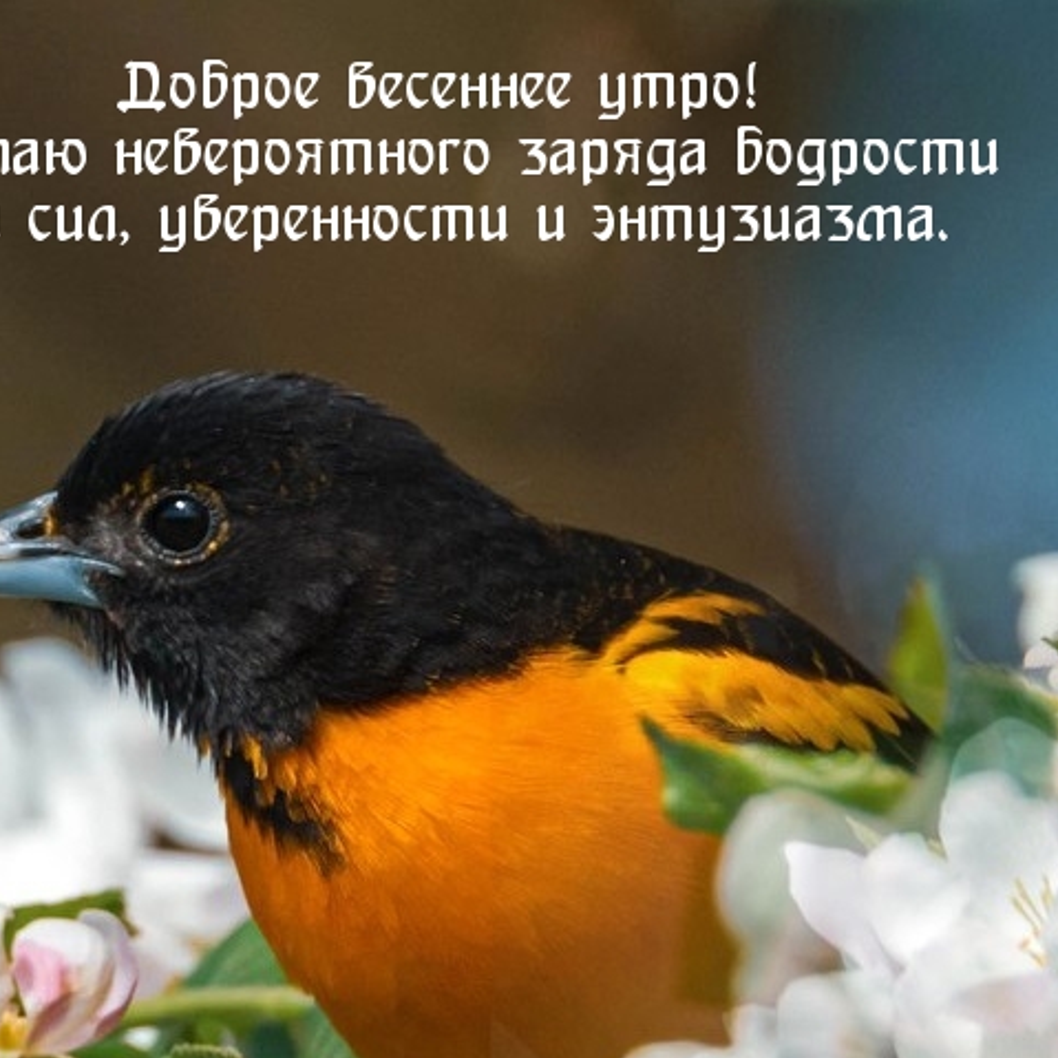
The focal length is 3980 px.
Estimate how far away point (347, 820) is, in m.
0.398
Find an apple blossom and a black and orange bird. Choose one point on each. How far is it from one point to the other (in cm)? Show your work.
Apple blossom: pixel (36, 816), depth ≈ 40.5 cm
Black and orange bird: pixel (425, 727), depth ≈ 40.0 cm
Offset across the image ≈ 4.1 cm
Depth offset = 40.5 - 40.0 = 0.5 cm
Straight-line distance = sqrt(offset across the image^2 + depth offset^2) = sqrt(4.1^2 + 0.5^2) = 4.1 cm
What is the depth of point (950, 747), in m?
0.260
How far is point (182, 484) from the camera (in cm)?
42.0
